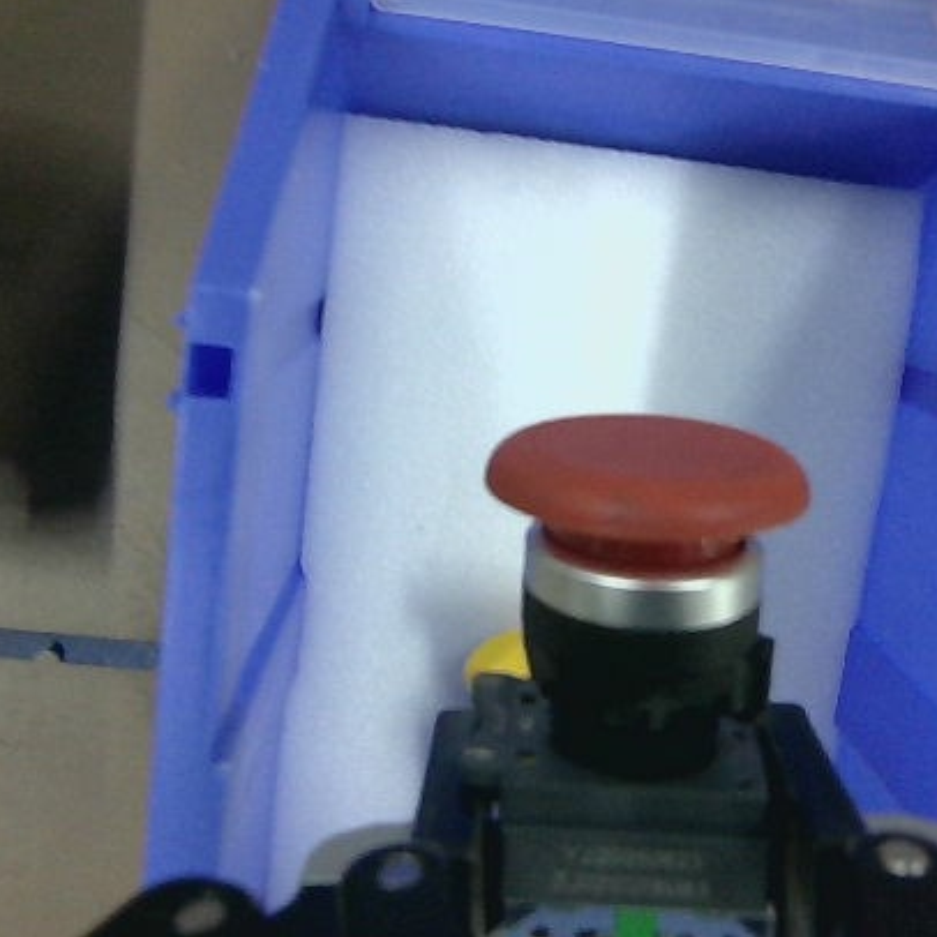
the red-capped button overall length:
4.0 centimeters.
